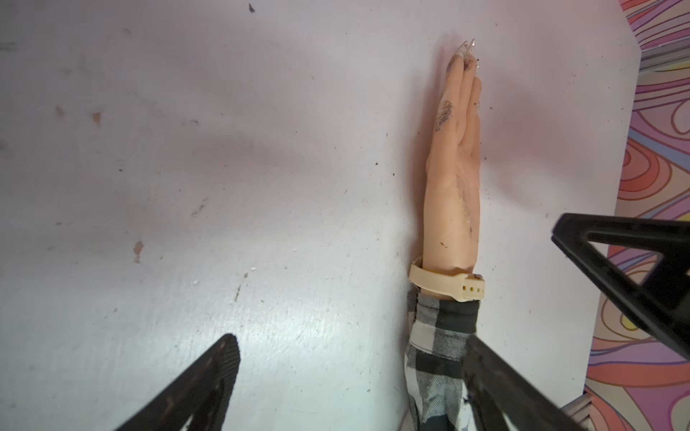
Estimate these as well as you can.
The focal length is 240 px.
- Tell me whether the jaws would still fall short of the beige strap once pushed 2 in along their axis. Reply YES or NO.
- YES
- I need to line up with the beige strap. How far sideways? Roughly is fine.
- Right 4 in
